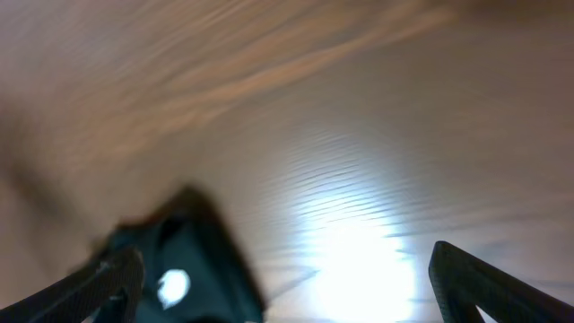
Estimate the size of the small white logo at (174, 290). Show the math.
Real size: about 3.8 cm
Endpoints: (166, 272), (180, 301)
Size in pixels = sqrt((180 - 166)^2 + (301 - 272)^2) = 32 px
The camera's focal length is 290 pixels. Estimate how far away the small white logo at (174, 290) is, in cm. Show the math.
Distance = focal length * real size / size in pixels = 290 * 3.8 / 32 = 34.4 cm
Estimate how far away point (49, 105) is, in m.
0.358
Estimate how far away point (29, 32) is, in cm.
34.0
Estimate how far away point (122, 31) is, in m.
0.300
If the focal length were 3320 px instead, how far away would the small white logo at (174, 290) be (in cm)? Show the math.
Distance = focal length * real size / size in pixels = 3320 * 3.8 / 32 = 394.2 cm
